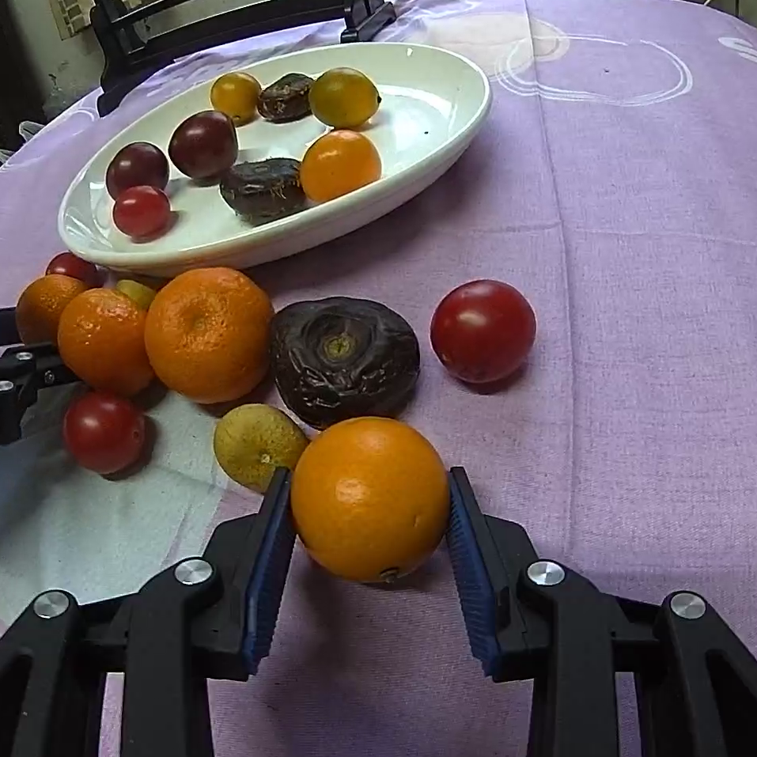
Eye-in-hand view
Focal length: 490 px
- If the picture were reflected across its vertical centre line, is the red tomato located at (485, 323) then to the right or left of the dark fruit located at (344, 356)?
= left
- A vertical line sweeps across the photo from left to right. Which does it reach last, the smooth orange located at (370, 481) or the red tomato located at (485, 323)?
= the red tomato
